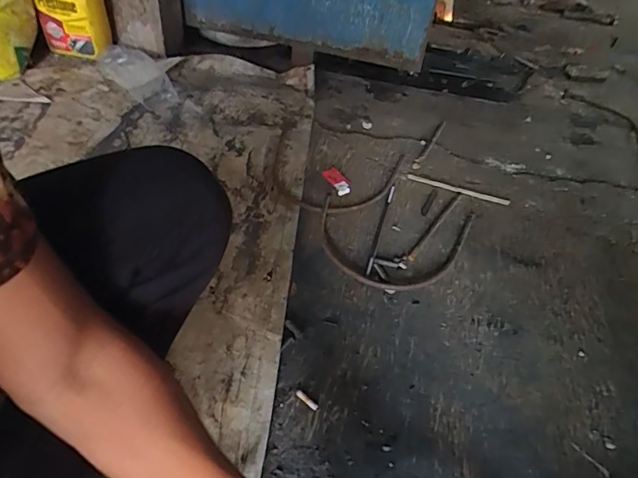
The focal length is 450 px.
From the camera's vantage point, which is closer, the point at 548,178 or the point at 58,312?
the point at 58,312

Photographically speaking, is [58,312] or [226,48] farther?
[226,48]

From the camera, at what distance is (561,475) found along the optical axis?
1.956 feet

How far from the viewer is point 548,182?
104.7 centimetres

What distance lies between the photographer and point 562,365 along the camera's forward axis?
28.18 inches

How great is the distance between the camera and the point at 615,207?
3.289 ft

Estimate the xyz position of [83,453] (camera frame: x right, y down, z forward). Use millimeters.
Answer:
(-172, 157, 330)

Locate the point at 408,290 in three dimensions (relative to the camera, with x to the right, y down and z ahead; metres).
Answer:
(0.157, 0.090, 0.794)

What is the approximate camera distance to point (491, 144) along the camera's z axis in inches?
46.46

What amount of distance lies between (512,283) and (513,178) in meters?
0.320

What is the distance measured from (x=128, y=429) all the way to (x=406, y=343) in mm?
487

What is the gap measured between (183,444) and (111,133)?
95.6 centimetres

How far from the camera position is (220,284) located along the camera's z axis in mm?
790

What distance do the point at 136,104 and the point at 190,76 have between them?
251 mm

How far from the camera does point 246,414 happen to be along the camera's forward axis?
2.054ft

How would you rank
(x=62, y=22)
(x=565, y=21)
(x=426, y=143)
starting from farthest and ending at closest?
(x=565, y=21) > (x=62, y=22) > (x=426, y=143)

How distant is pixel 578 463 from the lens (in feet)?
2.002

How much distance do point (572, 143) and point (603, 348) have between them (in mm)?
643

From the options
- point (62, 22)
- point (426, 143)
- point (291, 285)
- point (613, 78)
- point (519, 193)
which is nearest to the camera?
point (291, 285)

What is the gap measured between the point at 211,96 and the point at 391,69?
0.529 meters

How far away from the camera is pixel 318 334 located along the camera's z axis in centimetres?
73.7

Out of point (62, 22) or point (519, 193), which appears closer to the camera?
point (519, 193)

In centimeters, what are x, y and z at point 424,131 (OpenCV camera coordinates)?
(27.1, -27.8, 116.1)
